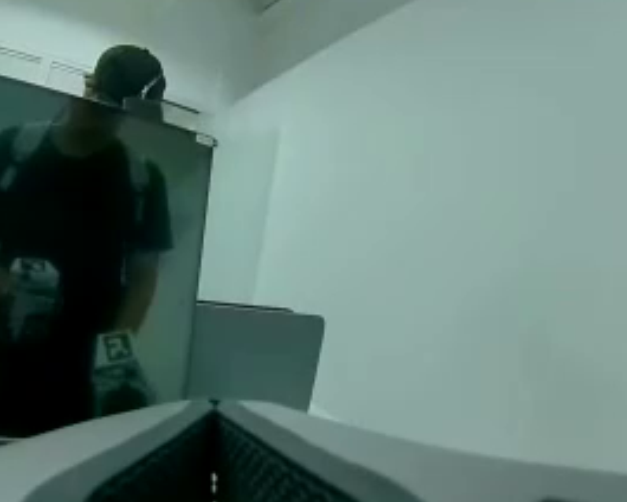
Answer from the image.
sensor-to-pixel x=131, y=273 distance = 0.3 m.
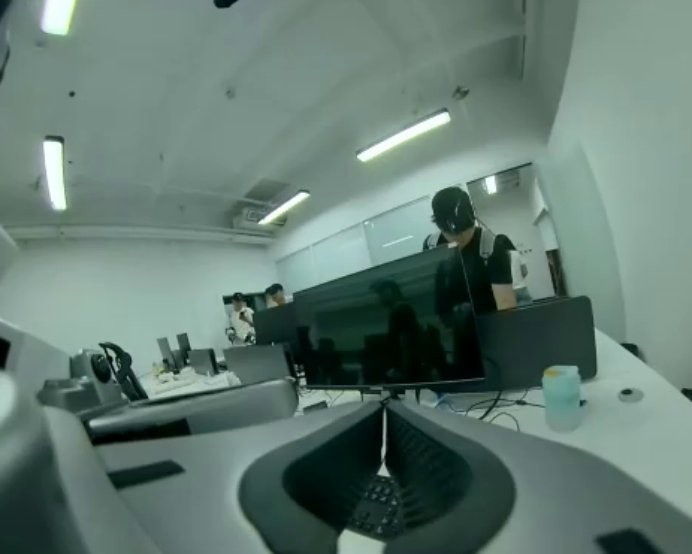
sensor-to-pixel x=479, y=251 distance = 0.9 m.
